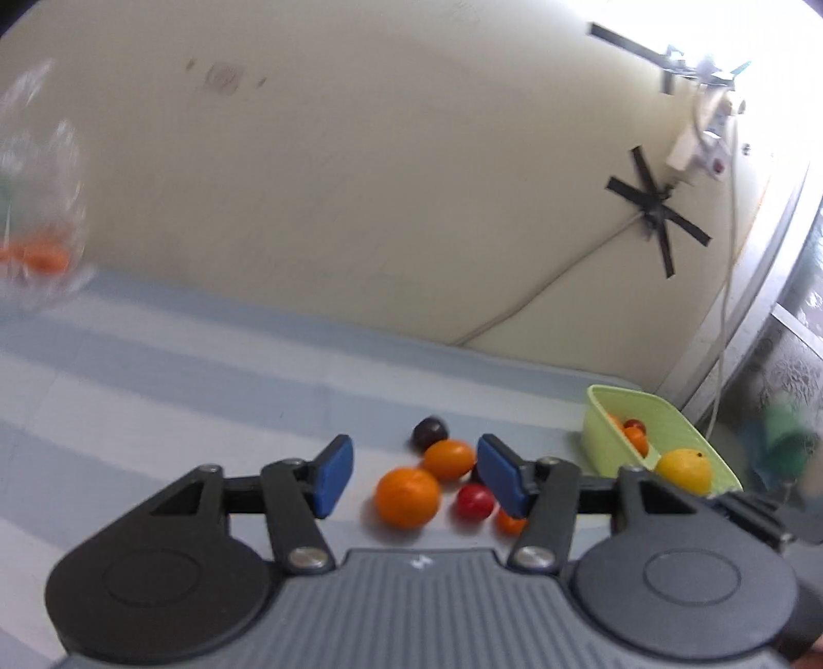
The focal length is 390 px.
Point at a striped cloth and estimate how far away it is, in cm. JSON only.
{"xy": [132, 384], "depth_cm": 21.0}
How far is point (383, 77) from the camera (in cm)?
27.7
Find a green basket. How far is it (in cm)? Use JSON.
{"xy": [669, 430], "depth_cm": 38.1}
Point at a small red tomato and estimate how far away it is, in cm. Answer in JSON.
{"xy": [476, 500], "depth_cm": 22.1}
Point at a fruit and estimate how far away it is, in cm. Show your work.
Position in the image: (407, 495)
Opposite edges: (373, 498), (440, 498)
Apparent span = 440 - 373 = 67 px
Actual span ≈ 3.7 cm
Depth = focal length · actual span / apparent span = 390 · 3.7 / 67 = 21.5 cm
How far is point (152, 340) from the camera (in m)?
0.255
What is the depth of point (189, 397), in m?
0.227
